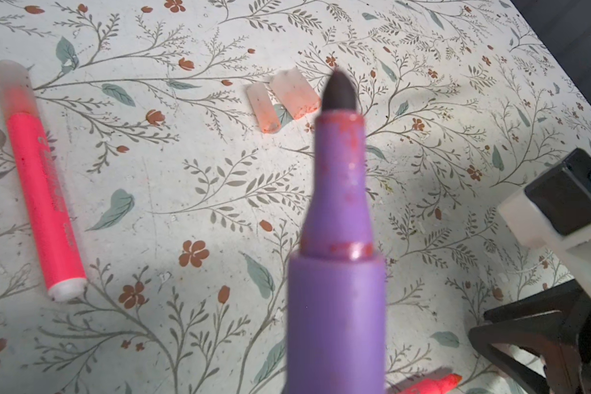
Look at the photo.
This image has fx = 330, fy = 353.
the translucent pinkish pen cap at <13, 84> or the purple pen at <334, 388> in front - The purple pen.
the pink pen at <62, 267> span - 136mm.
